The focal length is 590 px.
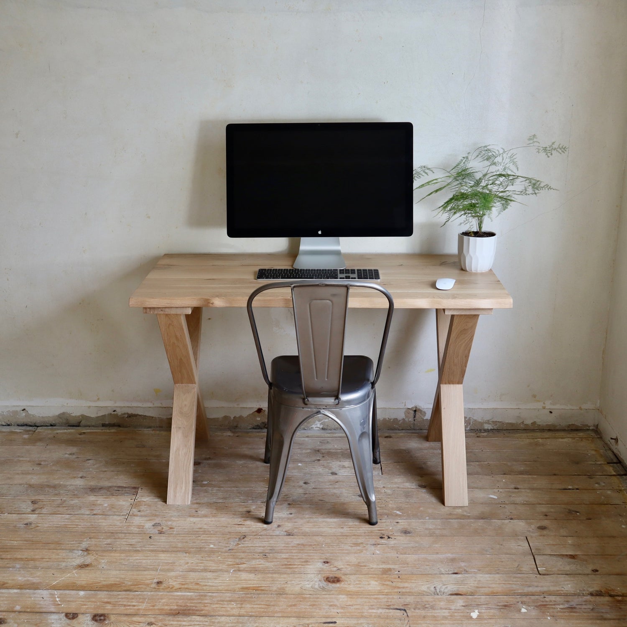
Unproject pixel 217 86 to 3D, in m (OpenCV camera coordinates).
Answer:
(-0.36, -0.86, 2.24)

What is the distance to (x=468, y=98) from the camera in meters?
2.23

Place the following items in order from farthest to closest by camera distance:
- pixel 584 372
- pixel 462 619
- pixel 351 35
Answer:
pixel 584 372, pixel 351 35, pixel 462 619

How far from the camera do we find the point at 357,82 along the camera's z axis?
87.5 inches

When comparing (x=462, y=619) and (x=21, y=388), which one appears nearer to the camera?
(x=462, y=619)

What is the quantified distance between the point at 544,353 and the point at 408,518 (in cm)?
98

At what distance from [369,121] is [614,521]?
168cm

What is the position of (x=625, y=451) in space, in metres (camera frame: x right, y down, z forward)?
(1.23, 0.55, 2.35)

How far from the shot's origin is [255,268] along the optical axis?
88.6 inches

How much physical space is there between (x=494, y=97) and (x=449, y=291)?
0.81 meters

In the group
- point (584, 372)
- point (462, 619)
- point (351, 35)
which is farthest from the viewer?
point (584, 372)

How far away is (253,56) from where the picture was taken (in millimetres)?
2207

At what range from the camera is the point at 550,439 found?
101 inches

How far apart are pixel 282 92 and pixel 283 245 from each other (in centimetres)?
58

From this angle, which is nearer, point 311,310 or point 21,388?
point 311,310

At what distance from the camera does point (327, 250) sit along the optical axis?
227 centimetres

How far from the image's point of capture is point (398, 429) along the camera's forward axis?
8.73 feet

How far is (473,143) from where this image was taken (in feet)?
7.47

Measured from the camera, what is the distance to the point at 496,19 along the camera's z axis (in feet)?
7.07

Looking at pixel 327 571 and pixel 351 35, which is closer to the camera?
pixel 327 571

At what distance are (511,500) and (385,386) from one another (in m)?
0.71

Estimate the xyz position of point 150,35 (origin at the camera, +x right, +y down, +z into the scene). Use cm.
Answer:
(-60, -103, 220)

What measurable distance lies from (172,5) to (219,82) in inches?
12.1
